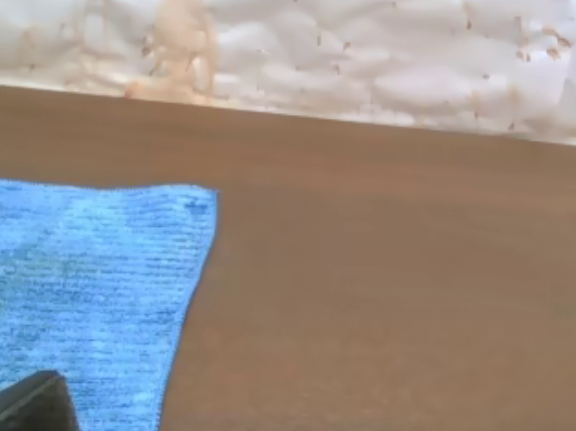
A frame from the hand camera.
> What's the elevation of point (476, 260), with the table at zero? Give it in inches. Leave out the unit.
0.0
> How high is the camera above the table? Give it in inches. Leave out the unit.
9.8
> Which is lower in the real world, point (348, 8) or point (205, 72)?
point (205, 72)
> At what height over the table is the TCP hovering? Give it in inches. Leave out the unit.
6.8
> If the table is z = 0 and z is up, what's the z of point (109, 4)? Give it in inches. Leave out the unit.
3.6
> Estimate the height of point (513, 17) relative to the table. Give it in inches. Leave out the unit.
4.9
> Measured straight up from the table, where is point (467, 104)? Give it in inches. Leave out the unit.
1.2
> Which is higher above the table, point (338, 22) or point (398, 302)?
point (338, 22)
